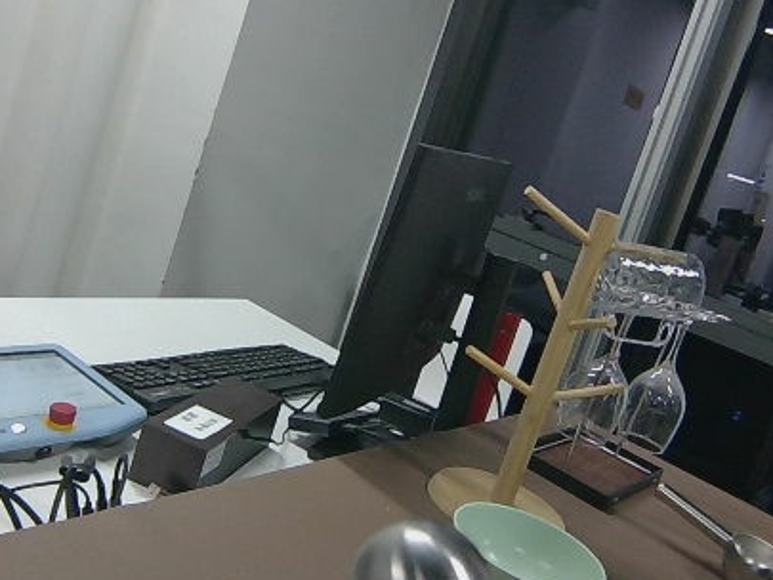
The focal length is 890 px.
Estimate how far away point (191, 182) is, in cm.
243.8
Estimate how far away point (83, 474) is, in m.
0.780
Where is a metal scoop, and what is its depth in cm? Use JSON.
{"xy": [760, 571], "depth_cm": 91.6}
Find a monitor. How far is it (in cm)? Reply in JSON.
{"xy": [432, 245], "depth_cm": 108.3}
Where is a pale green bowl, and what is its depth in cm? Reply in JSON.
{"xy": [569, 575], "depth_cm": 77.2}
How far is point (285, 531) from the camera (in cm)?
75.6
